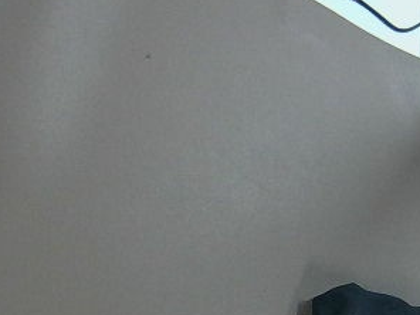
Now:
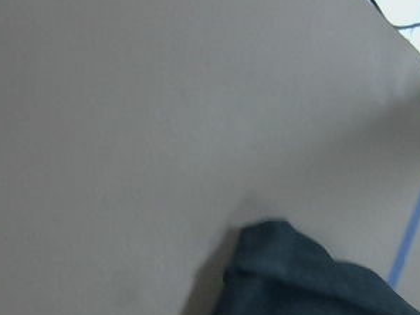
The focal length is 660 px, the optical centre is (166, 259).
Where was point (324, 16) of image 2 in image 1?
[334, 70]
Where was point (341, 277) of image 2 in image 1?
out of view
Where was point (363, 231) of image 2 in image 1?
out of view
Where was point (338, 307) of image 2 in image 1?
out of view
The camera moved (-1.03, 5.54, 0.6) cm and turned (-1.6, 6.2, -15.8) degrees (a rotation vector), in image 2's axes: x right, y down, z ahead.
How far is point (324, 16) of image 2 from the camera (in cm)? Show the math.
Match in image 1: (334, 70)
Lens distortion: small
Without the rotation = (334, 70) rotated by (1.6, -6.2, 15.8) degrees = (308, 98)
Shift in y = 98 - 16 = 82 px
Pixels from centre = 98 - 259 = -161 px
Depth = (focal length × move down - pixels from centre × move ahead) / shift = (660 × 5.54 - (-161) × 0.6) / 82 = (3656.4 - (-96.6)) / 82 = 3753 / 82 = 45.8 cm
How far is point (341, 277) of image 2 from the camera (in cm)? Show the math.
Match in image 1: out of view, so can't triangulate
Depth ≈ 43.1 cm
